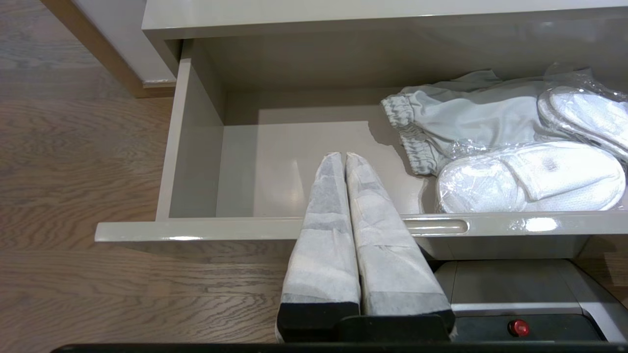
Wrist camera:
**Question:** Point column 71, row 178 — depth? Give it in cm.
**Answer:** 101 centimetres

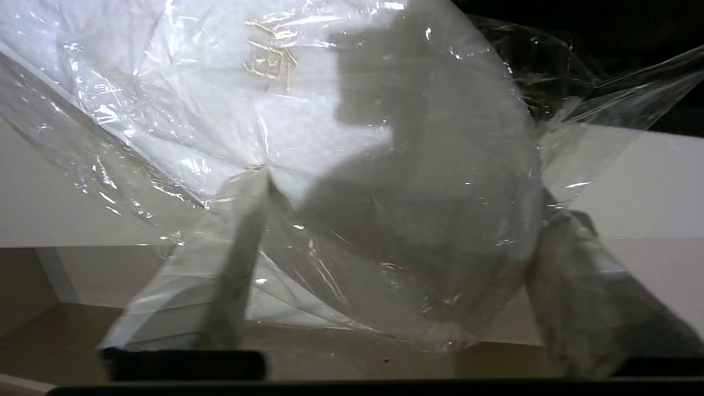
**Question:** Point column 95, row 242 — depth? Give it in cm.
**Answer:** 54 centimetres

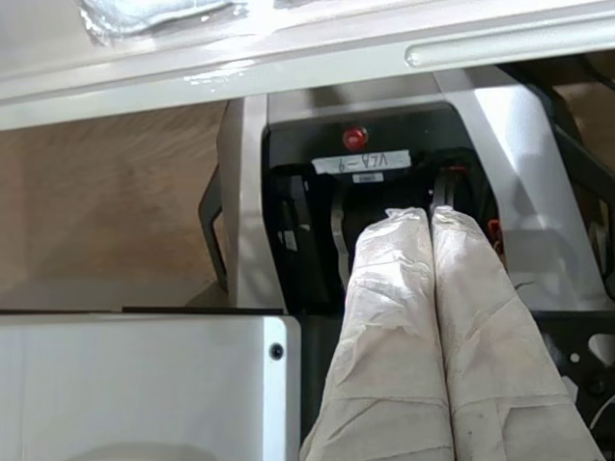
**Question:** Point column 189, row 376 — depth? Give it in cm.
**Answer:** 36 centimetres

